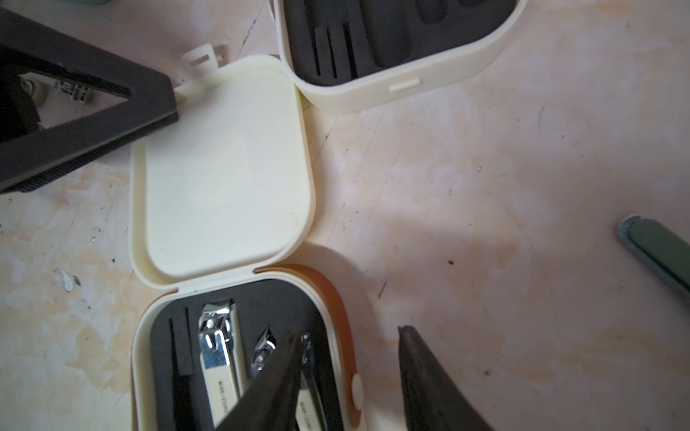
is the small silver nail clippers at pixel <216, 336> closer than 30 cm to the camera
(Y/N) Y
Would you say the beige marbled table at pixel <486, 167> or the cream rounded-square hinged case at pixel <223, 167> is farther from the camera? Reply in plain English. The farther one is the cream rounded-square hinged case.
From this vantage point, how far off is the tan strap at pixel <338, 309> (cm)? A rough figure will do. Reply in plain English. Its depth is about 11 cm.
